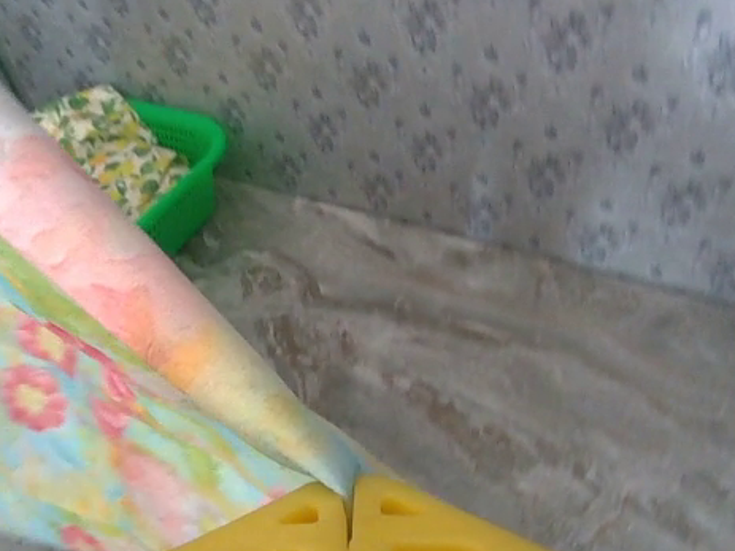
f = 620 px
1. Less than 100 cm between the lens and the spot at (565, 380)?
Yes.
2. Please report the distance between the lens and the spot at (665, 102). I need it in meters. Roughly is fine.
Looks like 0.48 m.
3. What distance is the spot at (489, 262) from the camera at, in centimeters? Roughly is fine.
The camera is 64 cm from the spot at (489, 262).
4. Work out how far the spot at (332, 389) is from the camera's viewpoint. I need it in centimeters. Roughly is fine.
Roughly 55 cm.
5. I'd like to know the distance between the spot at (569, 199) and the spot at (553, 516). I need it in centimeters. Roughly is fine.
Roughly 28 cm in a straight line.
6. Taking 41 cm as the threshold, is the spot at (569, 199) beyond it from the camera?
Yes.
